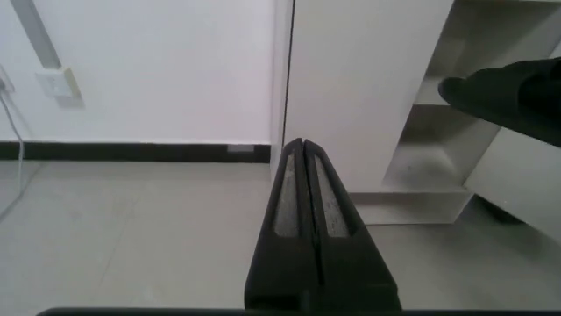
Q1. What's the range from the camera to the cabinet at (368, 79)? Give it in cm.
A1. 54.4

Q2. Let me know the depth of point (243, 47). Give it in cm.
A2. 77.4

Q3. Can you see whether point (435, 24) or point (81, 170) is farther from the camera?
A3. point (81, 170)

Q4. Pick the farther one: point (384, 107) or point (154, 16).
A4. point (154, 16)

